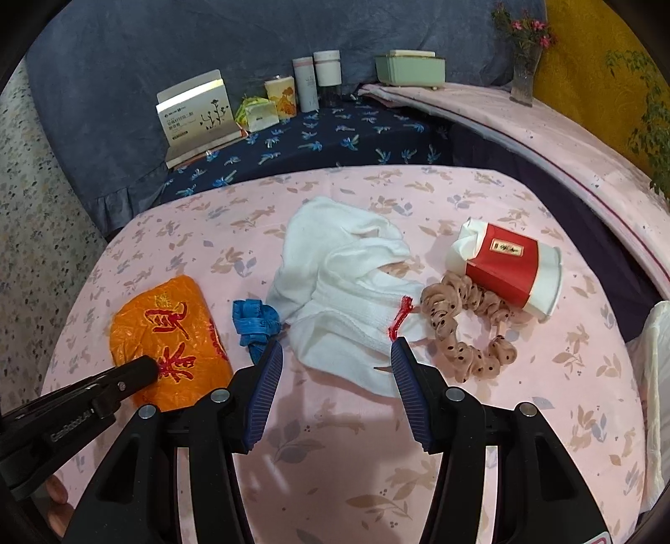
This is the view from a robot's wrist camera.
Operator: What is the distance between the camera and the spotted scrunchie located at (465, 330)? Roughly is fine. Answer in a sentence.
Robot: The distance from the camera to the spotted scrunchie located at (465, 330) is 16 cm.
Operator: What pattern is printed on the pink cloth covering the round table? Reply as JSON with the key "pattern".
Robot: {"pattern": "leaves"}
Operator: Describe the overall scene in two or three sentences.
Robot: A two-fingered black gripper reaches over a round table where several small items, including a crumpled orange bag, a white cloth and a paper cup, are spread out. Behind it, containers and boxes stand on a dark blue patterned surface in front of a grey-blue fabric backdrop. A vase of pink flowers stands at the upper right near a yellow backdrop.
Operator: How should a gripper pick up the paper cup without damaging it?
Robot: Grip its sides gently to avoid crushing.
